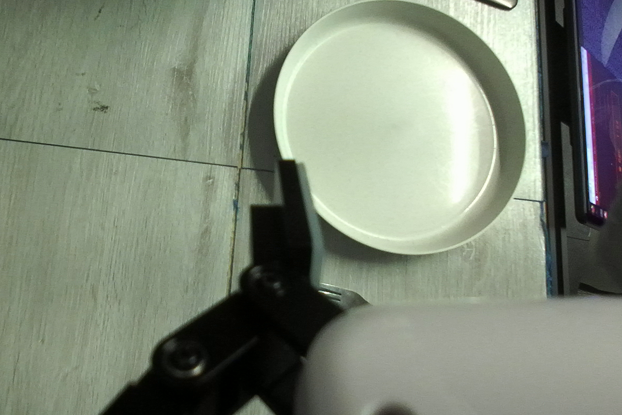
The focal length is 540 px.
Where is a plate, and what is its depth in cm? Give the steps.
Location: (399, 112)
Edges: (330, 13), (473, 237)
Apparent span = √((473 − 330)² + (237 − 13)²) = 266 px
Physical span ≈ 25.2 cm
Distance from the camera = focal length × physical span / apparent span = 540 × 25.2 / 266 = 51.2 cm
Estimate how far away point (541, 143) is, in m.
0.545
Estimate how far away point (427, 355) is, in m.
0.073
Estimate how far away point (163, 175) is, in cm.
48.6
